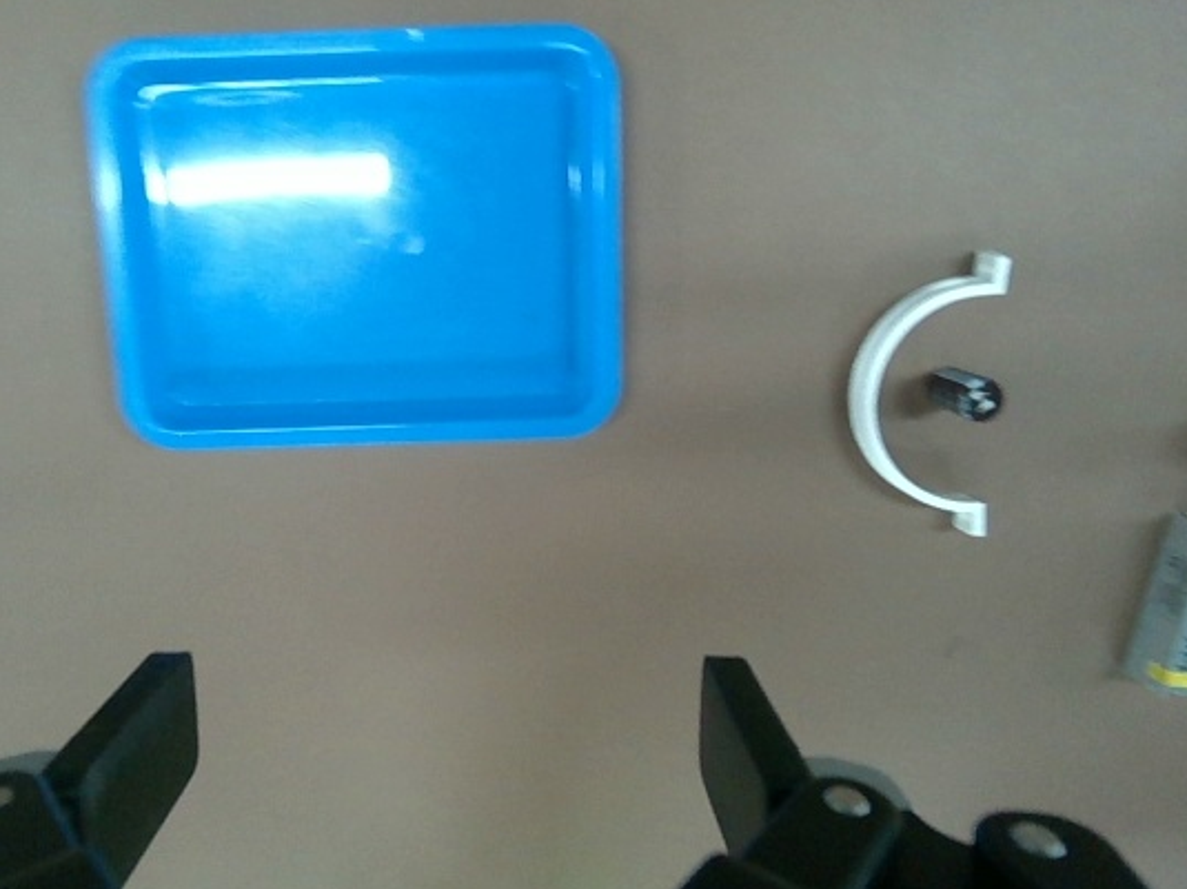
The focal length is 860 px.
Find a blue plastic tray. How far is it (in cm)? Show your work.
Location: (358, 225)
Edge pixels: (100, 244), (619, 229)
Size in pixels = √((619 − 100)² + (244 − 229)²) = 519 px
Physical size ≈ 33.6 cm
Depth = focal length × physical size ÷ size in pixels = 860 × 33.6 ÷ 519 = 55.7 cm
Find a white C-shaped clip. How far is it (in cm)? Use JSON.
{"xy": [990, 276], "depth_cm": 57.3}
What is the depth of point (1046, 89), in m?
0.57
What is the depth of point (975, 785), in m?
0.67
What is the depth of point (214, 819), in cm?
65.8
